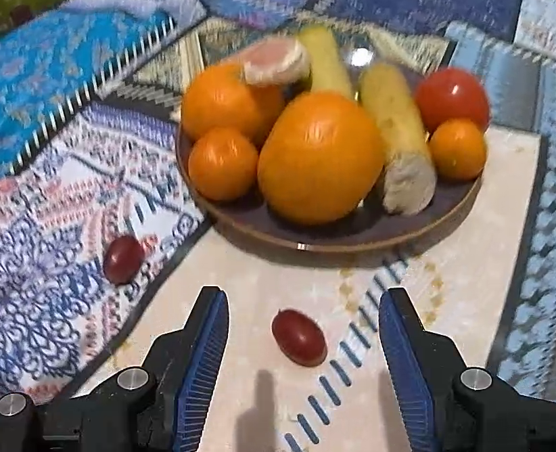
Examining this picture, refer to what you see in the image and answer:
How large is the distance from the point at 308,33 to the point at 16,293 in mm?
261

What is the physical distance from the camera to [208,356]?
0.321ft

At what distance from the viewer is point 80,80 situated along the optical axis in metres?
0.317

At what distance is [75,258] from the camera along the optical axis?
228 mm

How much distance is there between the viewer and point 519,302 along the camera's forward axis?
0.614 ft

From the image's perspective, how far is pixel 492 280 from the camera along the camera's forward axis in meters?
0.197

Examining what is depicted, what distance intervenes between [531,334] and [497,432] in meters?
0.145

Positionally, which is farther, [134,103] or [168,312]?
[134,103]

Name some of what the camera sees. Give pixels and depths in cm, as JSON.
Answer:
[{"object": "tomato", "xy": [451, 99], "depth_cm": 22.1}, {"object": "brown plate", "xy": [440, 216], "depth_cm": 20.2}]

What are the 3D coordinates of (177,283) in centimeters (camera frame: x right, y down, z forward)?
(-5.2, 3.0, 21.2)

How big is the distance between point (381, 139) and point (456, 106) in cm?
6.5

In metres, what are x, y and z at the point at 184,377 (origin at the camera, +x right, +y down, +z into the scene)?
(-0.020, 0.032, 0.083)

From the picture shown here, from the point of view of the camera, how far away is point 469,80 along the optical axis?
0.221 metres

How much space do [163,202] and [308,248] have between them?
10.0 cm

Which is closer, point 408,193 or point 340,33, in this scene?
point 408,193

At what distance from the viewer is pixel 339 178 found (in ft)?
0.596

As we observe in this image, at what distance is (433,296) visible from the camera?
0.648ft

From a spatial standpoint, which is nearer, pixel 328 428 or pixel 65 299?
pixel 328 428
